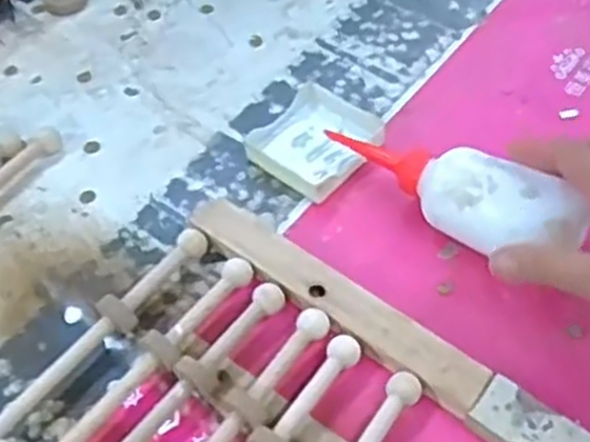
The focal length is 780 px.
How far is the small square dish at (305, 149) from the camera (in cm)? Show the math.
Edges: (276, 177), (350, 103)
True span ≈ 7.5 cm
Apparent span = √((350 - 276)² + (177 - 103)²) = 105 px
Depth = focal length · true span / apparent span = 780 · 7.5 / 105 = 55.7 cm
